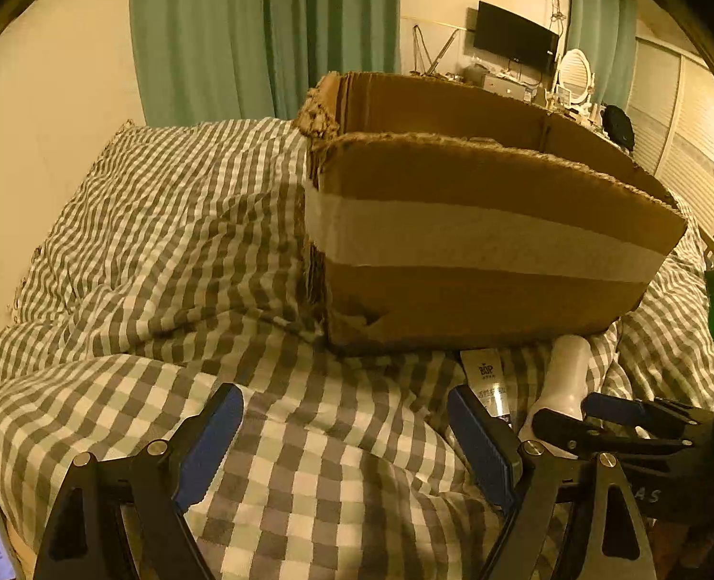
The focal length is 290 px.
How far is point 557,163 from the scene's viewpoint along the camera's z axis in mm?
85

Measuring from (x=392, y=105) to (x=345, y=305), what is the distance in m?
0.24

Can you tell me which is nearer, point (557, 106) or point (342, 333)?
point (342, 333)

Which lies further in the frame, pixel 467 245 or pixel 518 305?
pixel 518 305

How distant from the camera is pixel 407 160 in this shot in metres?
0.08

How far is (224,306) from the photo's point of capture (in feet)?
0.60

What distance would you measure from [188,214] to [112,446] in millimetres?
294

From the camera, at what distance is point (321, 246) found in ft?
0.37

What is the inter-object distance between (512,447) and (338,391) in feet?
0.32

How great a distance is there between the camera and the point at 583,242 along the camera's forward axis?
11.2 centimetres

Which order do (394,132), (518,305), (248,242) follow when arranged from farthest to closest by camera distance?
1. (394,132)
2. (248,242)
3. (518,305)

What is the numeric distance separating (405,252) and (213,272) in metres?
0.17

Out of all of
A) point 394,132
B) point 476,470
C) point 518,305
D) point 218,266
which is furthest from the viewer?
point 394,132

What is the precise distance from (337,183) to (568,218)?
0.10 meters

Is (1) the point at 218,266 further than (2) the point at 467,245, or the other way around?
(1) the point at 218,266

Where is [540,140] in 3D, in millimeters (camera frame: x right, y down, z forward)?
(227, -188, 278)

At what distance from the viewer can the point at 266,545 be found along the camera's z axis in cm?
6.4

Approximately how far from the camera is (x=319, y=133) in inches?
3.55

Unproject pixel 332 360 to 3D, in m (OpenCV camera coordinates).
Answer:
(-0.014, 0.042, 0.170)

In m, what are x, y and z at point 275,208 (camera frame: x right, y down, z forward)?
(-0.083, -0.086, 0.290)

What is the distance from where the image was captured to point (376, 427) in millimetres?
140

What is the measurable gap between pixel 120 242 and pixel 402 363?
340 millimetres

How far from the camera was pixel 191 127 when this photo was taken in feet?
1.67
